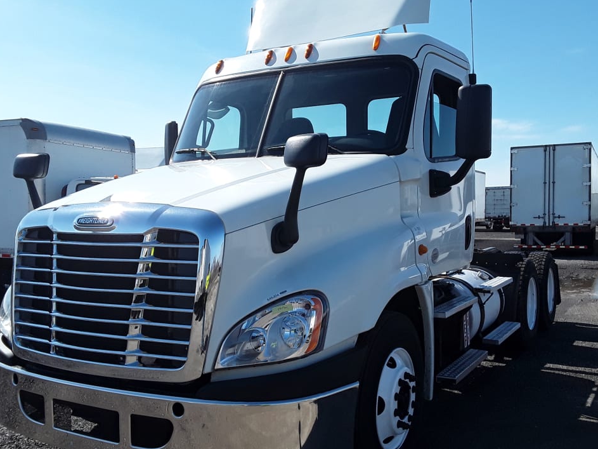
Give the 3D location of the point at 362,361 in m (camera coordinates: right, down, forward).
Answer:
(0.34, 0.73, 3.38)

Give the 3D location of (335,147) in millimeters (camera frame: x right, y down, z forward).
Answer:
(250, -534, 4409)

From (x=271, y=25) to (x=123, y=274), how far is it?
3.25 m

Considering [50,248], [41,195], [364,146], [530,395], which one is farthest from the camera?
[41,195]

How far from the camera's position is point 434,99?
15.5ft

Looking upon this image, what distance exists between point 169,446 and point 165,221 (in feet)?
3.50

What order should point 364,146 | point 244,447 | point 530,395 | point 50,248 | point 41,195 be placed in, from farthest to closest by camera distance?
point 41,195 → point 530,395 → point 364,146 → point 50,248 → point 244,447

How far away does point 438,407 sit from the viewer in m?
5.41

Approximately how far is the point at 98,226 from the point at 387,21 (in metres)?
2.98

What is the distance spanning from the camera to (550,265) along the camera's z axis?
9010 mm

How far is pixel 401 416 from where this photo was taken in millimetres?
3809

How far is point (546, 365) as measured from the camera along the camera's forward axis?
689 cm

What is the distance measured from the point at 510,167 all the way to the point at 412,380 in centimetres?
1948

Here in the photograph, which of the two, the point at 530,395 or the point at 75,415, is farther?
the point at 530,395

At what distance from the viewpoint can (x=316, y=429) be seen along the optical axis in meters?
3.10

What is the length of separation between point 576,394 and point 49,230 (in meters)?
4.76

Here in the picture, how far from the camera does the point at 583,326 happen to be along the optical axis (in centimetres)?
920

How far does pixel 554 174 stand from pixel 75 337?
20.7 m

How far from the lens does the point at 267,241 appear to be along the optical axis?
3.25 m

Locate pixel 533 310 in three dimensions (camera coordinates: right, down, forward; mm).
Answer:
(3065, 1129, 8249)

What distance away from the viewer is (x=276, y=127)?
4.55 m

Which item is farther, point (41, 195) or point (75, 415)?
point (41, 195)

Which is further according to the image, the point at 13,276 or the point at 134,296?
the point at 13,276
